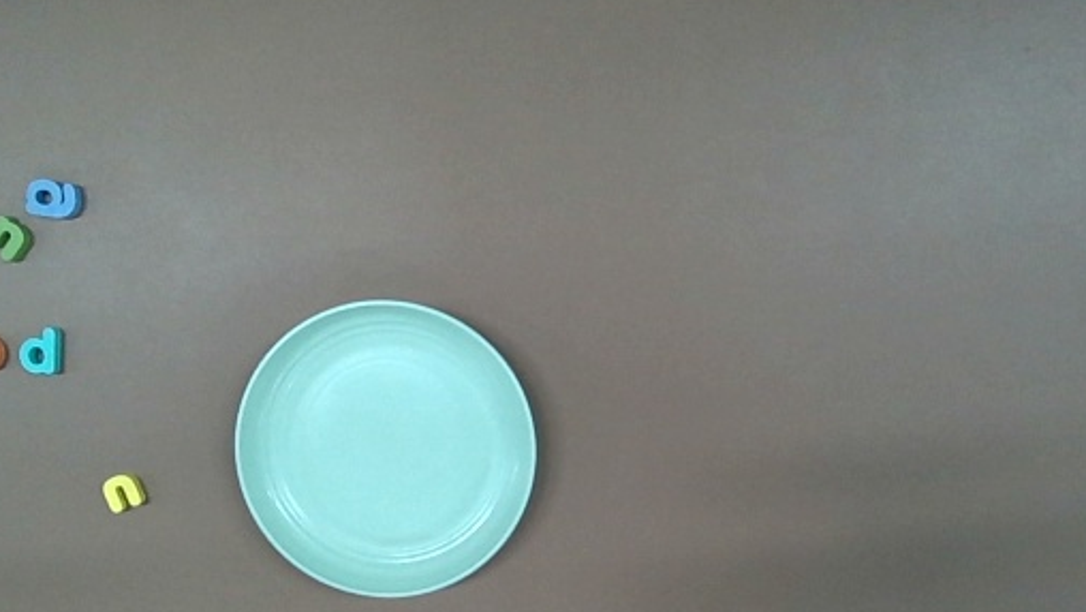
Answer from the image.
object width the blue plate located at x=385, y=433 (cm): 20
the blue plate located at x=385, y=433 depth from viewpoint (cm): 56
